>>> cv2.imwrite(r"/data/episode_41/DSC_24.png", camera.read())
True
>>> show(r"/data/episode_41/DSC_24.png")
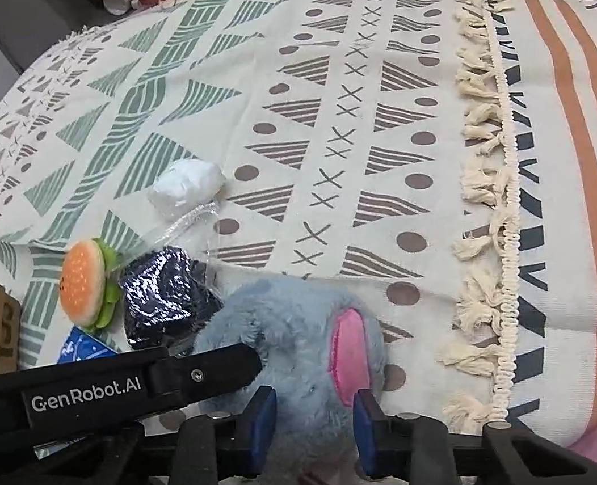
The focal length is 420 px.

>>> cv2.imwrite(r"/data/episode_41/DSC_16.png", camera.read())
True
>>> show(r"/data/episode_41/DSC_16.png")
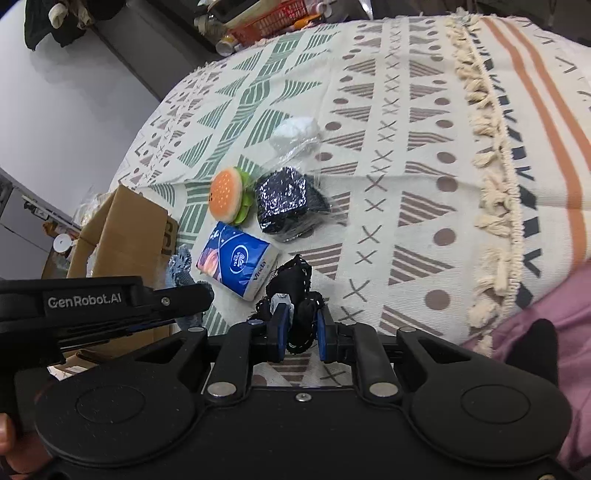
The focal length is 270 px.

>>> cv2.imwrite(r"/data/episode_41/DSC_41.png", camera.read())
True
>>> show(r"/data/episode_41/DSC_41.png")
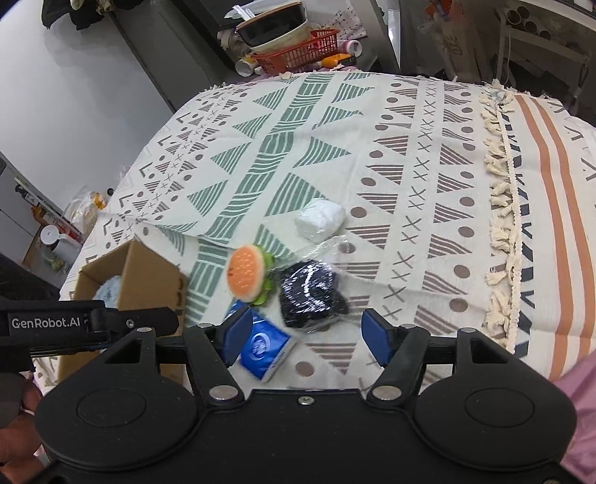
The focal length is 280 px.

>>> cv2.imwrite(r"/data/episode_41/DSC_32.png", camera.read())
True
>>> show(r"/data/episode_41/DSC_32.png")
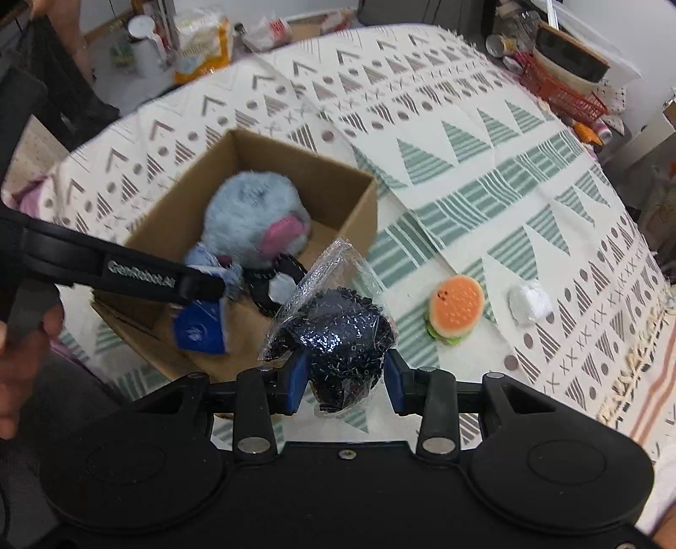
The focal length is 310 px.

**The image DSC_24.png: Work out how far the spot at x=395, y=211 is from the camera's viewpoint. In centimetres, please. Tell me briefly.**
Looks like 26.6 centimetres.

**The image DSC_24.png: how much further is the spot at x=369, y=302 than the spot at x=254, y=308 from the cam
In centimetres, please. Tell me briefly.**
4.6 centimetres farther.

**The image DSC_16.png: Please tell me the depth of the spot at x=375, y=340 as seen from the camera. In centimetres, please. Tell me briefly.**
Depth: 8.3 centimetres.

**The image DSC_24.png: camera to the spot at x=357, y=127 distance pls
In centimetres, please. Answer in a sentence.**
The spot at x=357, y=127 sits about 32.0 centimetres away.

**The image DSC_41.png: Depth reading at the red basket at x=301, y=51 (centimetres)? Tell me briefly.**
Somewhere near 52.8 centimetres.

